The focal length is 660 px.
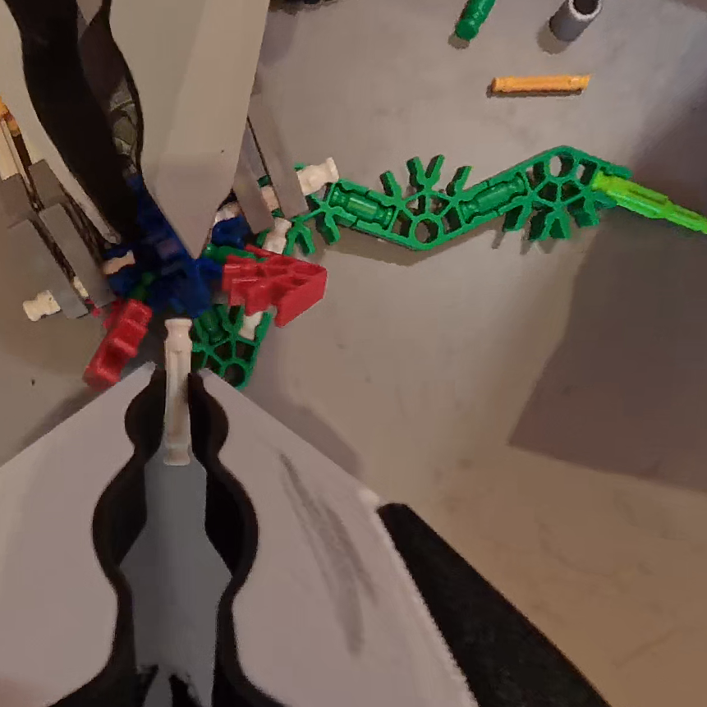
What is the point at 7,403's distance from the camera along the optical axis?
17.1 centimetres

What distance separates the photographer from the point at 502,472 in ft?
0.655

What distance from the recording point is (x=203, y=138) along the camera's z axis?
12.3 centimetres

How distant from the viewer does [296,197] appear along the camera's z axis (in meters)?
0.191

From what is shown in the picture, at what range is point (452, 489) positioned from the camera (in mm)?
196

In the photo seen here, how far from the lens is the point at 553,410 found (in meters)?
0.206

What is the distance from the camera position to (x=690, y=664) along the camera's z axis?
0.664 ft

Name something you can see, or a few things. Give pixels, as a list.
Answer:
- white rod (174,432)
